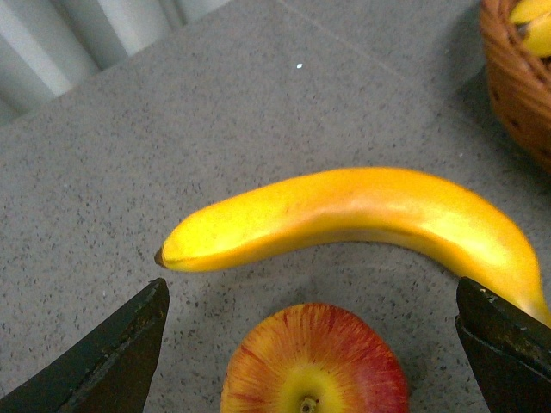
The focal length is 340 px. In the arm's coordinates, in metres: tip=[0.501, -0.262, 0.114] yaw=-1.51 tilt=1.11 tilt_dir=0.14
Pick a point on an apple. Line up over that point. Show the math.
Apple: at (314, 362)
Going straight down, the gripper lands at: (309, 306)
Gap right in the image ≈ 0.001 m
Gap up in the image ≈ -0.018 m
Image right, in the arm's axes = (cos(yaw), sin(yaw)) = (cos(-1.51), sin(-1.51)) = (0.061, -0.998)
Image up, in the arm's axes = (-sin(yaw), cos(yaw)) = (0.998, 0.061)
Move = gap right × image right + gap up × image up = 0.001 × (0.061, -0.998) + (-0.018) × (0.998, 0.061) = (-0.018, -0.002) m
Target = tip + move = (0.501, -0.262) + (-0.018, -0.002) = (0.483, -0.264) m
Length of the move = √((-0.018)² + (-0.002)²) = 0.018 m
Lined up to begin with (within 0.02 m)? 0.018 < 0.02, so yes
